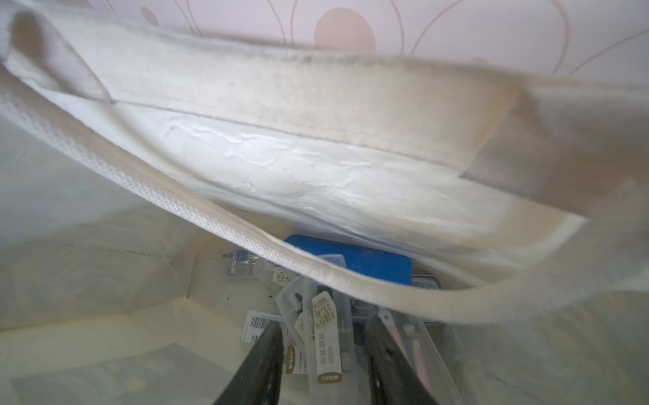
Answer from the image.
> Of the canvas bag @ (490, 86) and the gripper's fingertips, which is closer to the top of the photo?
the canvas bag @ (490, 86)
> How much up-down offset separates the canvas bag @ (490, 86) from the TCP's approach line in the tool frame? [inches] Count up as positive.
3.4
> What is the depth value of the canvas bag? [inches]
2.0
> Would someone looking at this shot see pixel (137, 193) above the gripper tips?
yes
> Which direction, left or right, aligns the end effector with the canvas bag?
right
